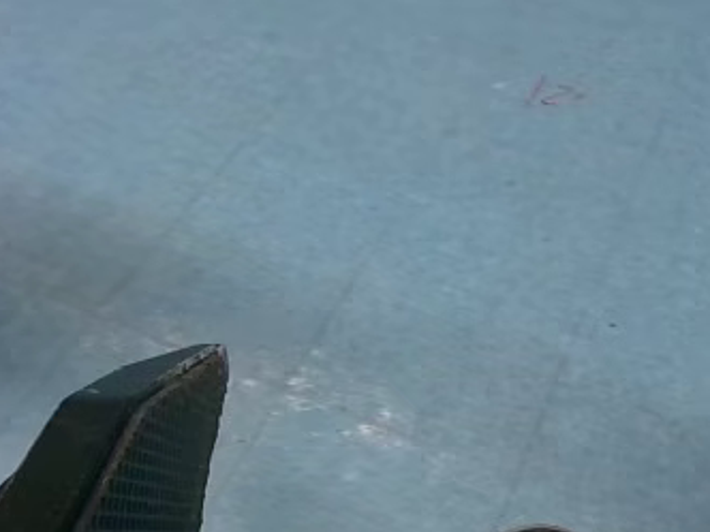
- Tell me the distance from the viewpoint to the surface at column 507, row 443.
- 139 millimetres.
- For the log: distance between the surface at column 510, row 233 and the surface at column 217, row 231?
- 59 millimetres.
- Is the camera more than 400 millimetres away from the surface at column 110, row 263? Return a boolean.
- False
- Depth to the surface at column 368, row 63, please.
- 211 millimetres.
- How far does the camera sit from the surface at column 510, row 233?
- 170 millimetres.
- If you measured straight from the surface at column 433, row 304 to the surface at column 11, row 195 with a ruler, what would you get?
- 94 millimetres.
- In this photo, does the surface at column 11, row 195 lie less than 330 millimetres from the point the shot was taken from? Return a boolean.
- True
